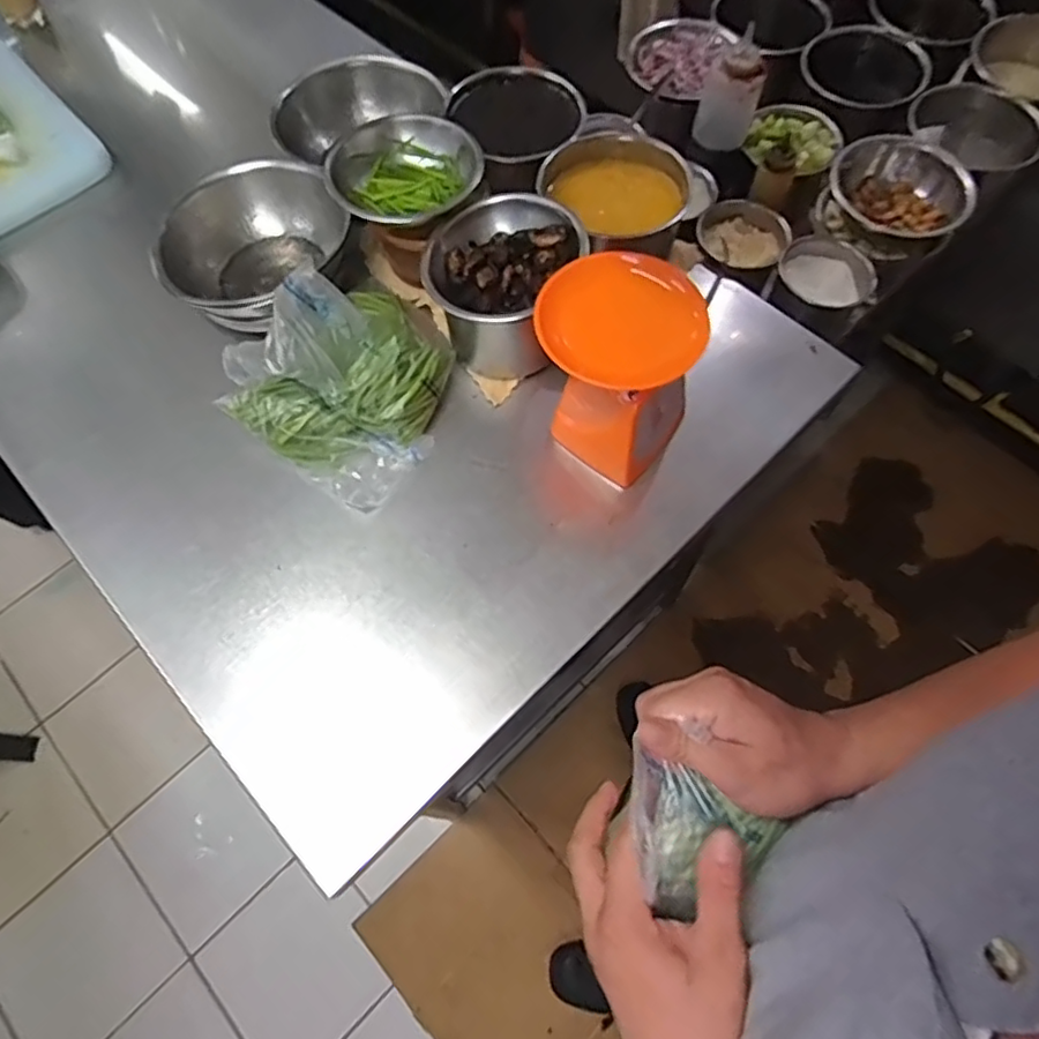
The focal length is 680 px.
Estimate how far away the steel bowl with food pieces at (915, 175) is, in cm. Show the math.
Edge pixels: (828, 185), (976, 186)
Actual size ≈ 19.1 cm
Apparent size = √((976 − 828)² + (186 − 185)²) = 148 px
Distance = focal length × actual size / apparent size = 680 × 19.1 / 148 = 87.8 cm
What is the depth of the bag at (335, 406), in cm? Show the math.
Edge pixels: (224, 348), (394, 488)
Actual size ≈ 24.0 cm
Apparent size = √((394 − 224)² + (488 − 348)²) = 220 px
Distance = focal length × actual size / apparent size = 680 × 24.0 / 220 = 74.2 cm
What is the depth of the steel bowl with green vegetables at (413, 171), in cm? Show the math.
Edge pixels: (323, 171), (484, 171)
Actual size ≈ 18.4 cm
Apparent size = 484 − 323 = 161 px
Distance = focal length × actual size / apparent size = 680 × 18.4 / 161 = 77.7 cm
